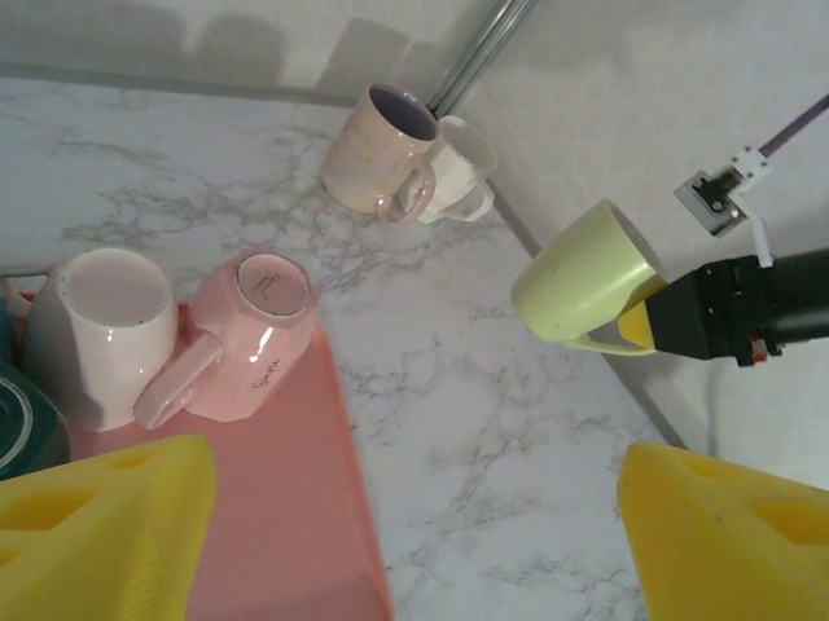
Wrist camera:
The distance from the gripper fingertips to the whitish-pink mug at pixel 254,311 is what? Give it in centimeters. about 21.5 cm
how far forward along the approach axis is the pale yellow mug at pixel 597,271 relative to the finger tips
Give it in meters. about 0.263 m
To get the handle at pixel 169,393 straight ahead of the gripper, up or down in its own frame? down
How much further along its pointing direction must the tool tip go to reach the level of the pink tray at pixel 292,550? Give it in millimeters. about 142 mm
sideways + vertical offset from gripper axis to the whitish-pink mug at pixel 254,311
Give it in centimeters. left by 9.4 cm / down by 7.1 cm
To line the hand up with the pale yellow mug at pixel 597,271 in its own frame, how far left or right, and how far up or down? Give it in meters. right by 0.127 m / down by 0.083 m
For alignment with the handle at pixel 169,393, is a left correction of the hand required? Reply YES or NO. YES
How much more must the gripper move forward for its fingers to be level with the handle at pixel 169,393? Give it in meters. about 0.156 m
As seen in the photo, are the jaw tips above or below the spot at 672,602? above
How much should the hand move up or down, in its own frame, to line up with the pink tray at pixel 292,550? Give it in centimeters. down by 23.2 cm
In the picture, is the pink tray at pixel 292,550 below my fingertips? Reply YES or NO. YES
